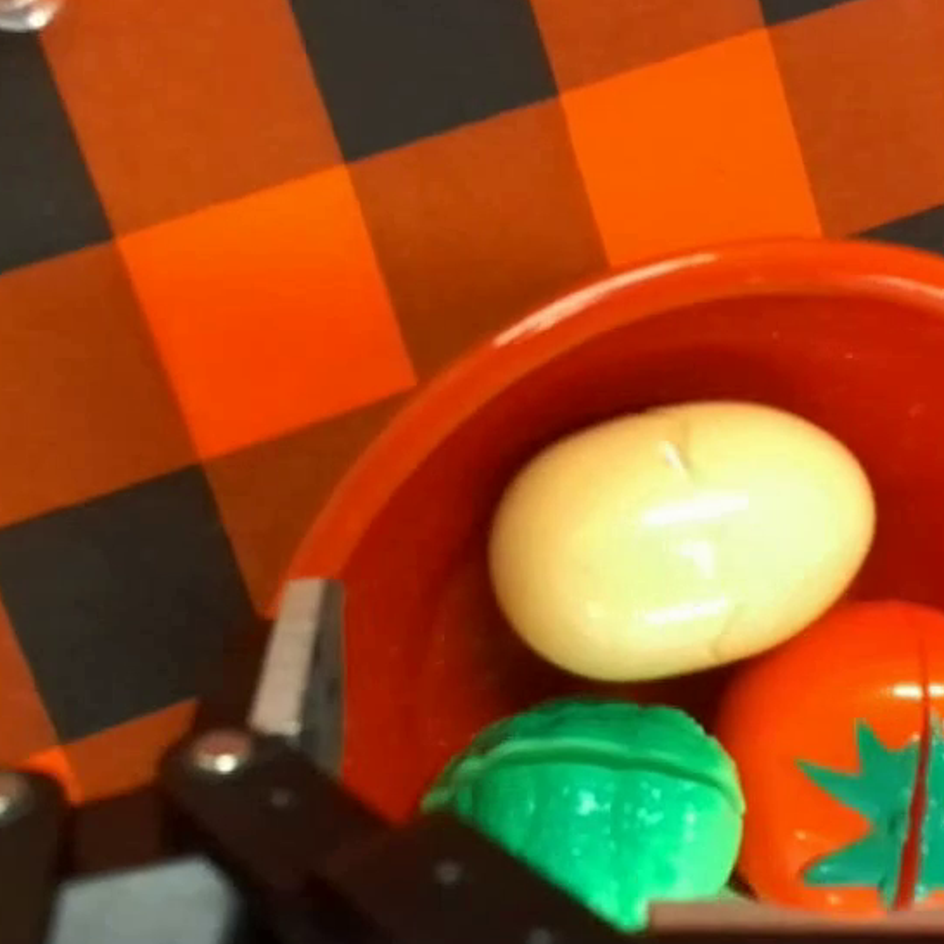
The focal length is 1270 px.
Input: With pixel rows counted downward from the top edge, which has the larger row number, the tomato at (908, 796) or the egg at (687, 519)?
Output: the tomato
Input: Suppose the tomato at (908, 796) was accidentally set down in the egg at (687, 519)'s spot. To return it, should it go right or left in this view?
Output: right
Input: If a person has spotted the egg at (687, 519), is looking leftward in the picture the right advice for finding the tomato at (908, 796)?
Output: no
